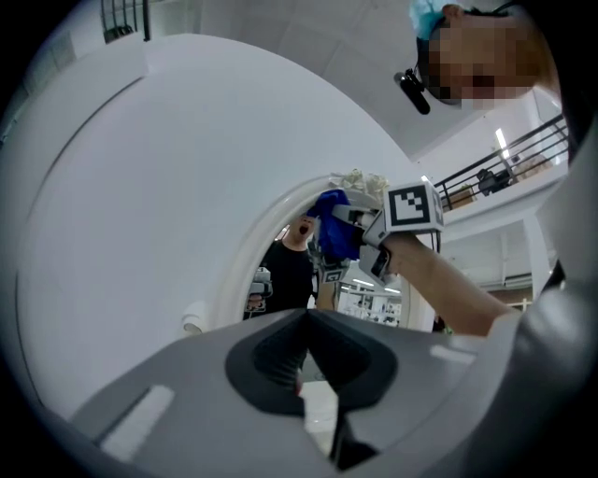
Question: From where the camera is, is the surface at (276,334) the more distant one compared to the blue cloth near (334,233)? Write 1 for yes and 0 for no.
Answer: 0

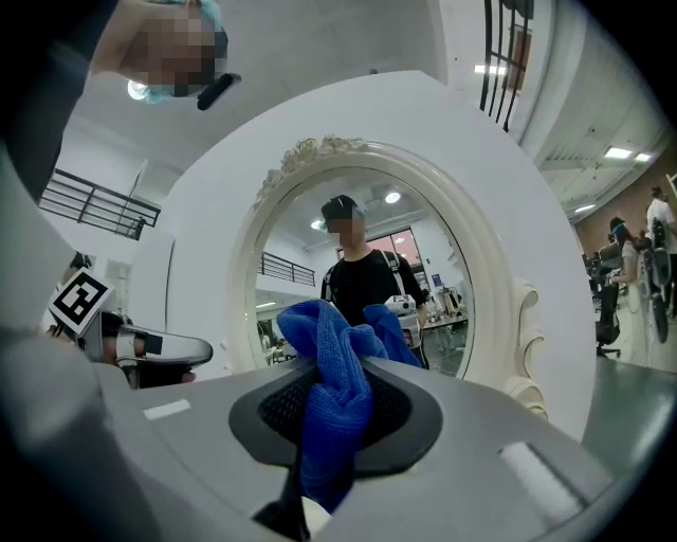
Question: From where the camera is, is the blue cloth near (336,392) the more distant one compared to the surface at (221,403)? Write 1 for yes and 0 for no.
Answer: 1

